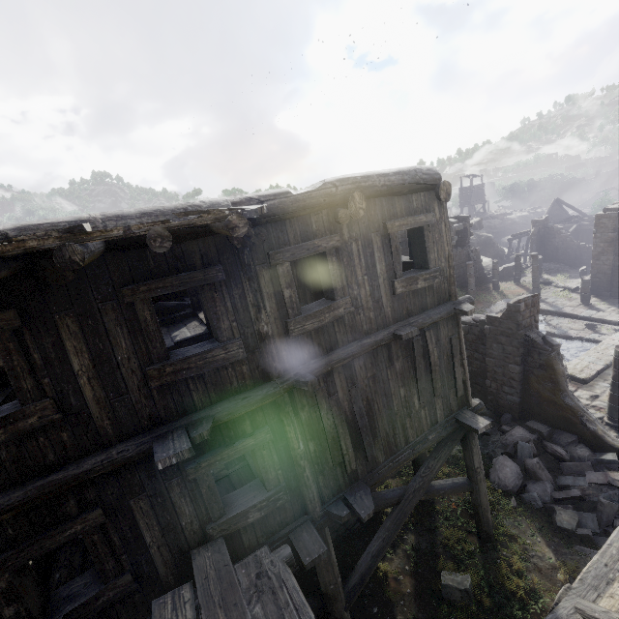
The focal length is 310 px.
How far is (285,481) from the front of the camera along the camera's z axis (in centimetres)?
545

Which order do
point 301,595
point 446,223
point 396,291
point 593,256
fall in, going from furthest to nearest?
point 593,256 > point 446,223 > point 396,291 > point 301,595

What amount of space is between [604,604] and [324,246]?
5115mm

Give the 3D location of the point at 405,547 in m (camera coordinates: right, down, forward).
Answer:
(2.73, 6.76, 8.78)

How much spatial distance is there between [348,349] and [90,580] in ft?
16.6

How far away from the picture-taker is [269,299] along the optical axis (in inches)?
196

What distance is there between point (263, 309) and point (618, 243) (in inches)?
1209

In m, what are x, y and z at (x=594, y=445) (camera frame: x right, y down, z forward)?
(9.71, 4.63, 10.55)

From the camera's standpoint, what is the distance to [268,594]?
3.65 m

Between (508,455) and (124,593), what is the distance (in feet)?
39.2

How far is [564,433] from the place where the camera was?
11156 millimetres

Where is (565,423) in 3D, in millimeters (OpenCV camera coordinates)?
(9267, 4117, 11211)

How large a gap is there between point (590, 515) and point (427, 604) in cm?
540

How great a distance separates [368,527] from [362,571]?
10.4 ft

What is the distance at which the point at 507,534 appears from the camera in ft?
28.8

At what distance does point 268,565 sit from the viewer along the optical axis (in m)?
4.04

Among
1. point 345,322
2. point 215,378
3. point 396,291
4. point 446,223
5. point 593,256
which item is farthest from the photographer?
point 593,256

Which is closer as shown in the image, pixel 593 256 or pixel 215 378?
pixel 215 378

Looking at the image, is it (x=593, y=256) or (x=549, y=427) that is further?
(x=593, y=256)

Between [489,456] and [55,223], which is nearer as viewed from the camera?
[55,223]

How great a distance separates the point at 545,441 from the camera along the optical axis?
11.1 metres

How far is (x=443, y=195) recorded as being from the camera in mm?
6387

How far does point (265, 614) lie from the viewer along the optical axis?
135 inches
